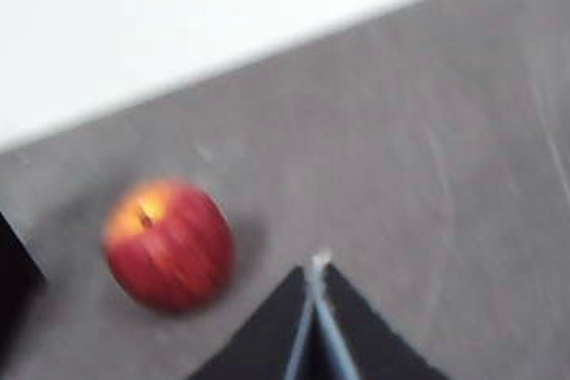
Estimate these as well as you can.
- Forward gap along the gripper's pointing direction between gripper tips and the red apple? In millimeters, please.
- 255 mm
- How far should you strafe to line up with the red apple? In millimeters, please.
- 86 mm to the left
